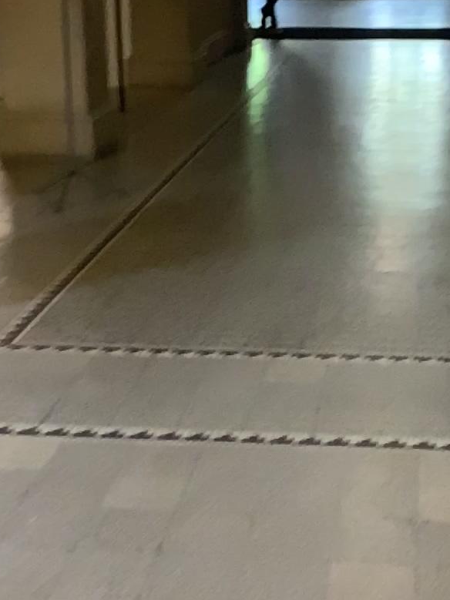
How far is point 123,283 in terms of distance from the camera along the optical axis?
5.03m

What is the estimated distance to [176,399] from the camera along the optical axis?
392 cm

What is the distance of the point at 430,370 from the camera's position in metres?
4.11

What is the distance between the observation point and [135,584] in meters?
2.83

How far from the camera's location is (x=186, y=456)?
3506mm

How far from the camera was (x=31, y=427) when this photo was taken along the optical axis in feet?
12.2
